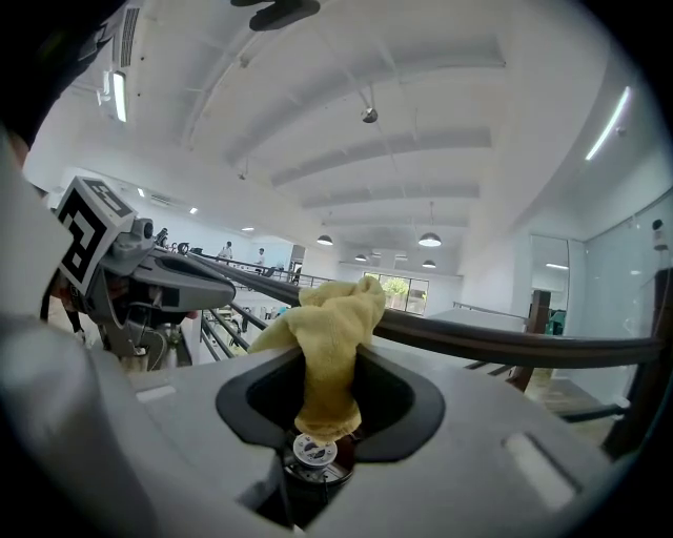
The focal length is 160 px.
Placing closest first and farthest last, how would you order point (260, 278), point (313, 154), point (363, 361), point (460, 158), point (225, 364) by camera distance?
1. point (225, 364)
2. point (363, 361)
3. point (260, 278)
4. point (460, 158)
5. point (313, 154)

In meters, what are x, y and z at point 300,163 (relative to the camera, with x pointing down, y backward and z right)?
(-2.326, -3.191, -0.781)

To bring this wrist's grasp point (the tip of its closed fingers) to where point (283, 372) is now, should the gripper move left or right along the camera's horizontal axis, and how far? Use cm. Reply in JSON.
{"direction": "left", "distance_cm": 2.0}

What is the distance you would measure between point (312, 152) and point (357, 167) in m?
0.971

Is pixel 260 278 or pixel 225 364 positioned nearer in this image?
pixel 225 364

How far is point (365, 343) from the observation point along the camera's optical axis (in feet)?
0.320

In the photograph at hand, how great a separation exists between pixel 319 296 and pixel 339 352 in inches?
1.59

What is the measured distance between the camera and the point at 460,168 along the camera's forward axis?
2.294 metres

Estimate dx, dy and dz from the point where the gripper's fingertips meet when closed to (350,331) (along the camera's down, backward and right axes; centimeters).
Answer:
(-1.2, 1.1, 1.7)

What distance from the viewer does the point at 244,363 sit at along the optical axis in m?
0.067

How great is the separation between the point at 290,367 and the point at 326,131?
3.301 metres

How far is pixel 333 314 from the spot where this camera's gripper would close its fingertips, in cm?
2.6

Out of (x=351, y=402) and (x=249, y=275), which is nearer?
(x=351, y=402)

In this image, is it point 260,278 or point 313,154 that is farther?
point 313,154

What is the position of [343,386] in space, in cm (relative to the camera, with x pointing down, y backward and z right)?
(7.6, -8.7, 0.5)

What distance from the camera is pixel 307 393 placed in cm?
8.7

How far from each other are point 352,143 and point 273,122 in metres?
1.455

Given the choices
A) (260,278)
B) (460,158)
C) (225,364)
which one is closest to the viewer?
(225,364)

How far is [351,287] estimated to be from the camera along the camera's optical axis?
11.6 cm

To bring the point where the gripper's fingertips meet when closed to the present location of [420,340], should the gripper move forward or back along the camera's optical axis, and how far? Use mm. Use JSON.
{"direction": "forward", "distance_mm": 238}

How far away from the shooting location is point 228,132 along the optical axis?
7.084ft

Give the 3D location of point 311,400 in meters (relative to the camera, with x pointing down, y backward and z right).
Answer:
(0.088, -0.086, -0.015)

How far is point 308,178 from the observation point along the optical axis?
362.0 cm

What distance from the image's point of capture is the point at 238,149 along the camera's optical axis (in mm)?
2646

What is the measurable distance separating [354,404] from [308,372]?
0.045 meters

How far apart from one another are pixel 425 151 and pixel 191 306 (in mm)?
3439

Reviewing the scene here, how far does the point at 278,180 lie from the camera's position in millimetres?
3805
